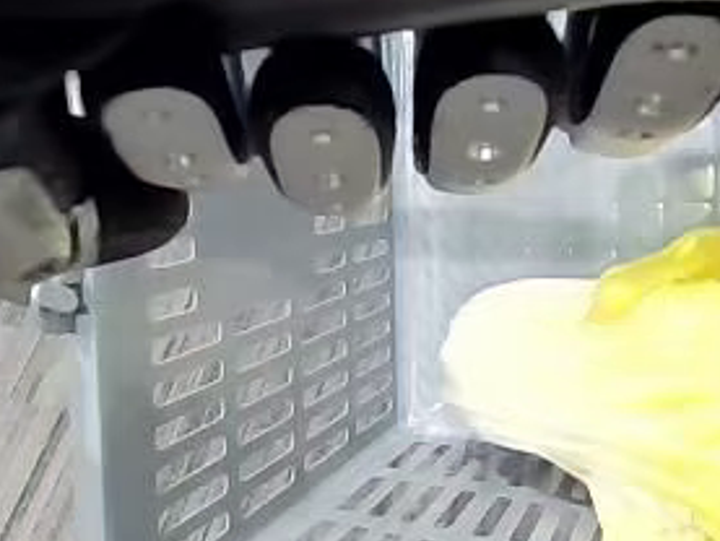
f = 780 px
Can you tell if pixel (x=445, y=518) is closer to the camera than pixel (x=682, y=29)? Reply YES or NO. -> NO
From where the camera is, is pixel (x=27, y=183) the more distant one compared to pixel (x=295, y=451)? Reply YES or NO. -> NO
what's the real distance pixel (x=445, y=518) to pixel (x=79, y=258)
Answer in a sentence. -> The distance is about 22.2 cm.
